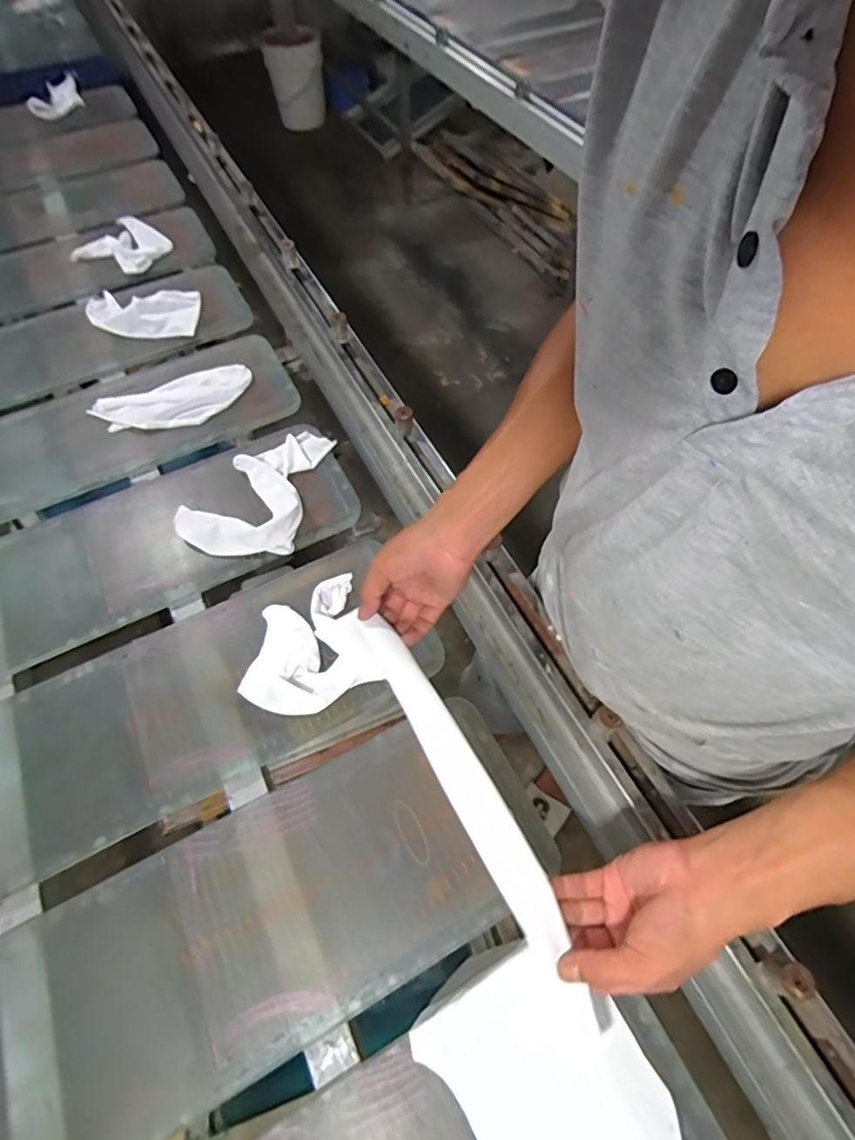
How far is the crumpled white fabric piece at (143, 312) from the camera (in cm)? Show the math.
Edges: (84, 313), (201, 313)
Physical span ≈ 19.7 cm
Span in pixels = 201 - 84 = 117 px
Focal length ≈ 540 px
Distance = focal length * physical span / span in pixels = 540 * 19.7 / 117 = 90.9 cm
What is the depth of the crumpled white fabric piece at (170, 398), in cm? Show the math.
Edges: (92, 416), (251, 371)
Physical span ≈ 25.0 cm
Span in pixels = sqrt((251 - 92)^2 + (416 - 371)^2) = 165 px
Distance = focal length * physical span / span in pixels = 540 * 25.0 / 165 = 81.8 cm
